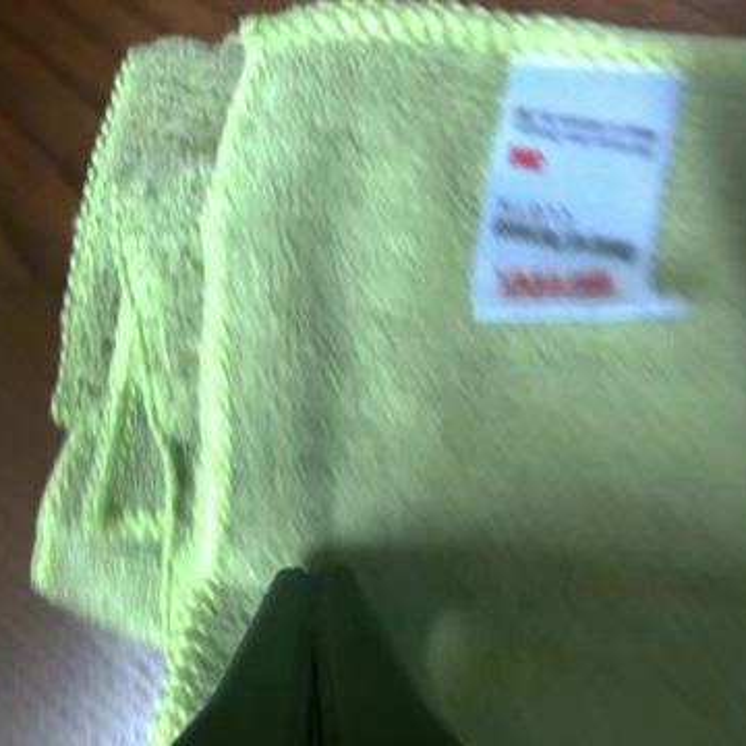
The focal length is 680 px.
How much is the width of the small white tag? Round it. Tell me briefly.
Answer:
3 cm or so.
how far is it the cloth at (639, 514) to the small white tag at (570, 214)
Round it. Tell me briefly.
Answer:
About 5 cm apart.
The small white tag — how long is it? Round it. Answer in a sentence.
Answer:
That's around 5 cm.
Quick one: depth of the small white tag? Round it. Tell me briefly.
Answer:
Depth: 12 cm.
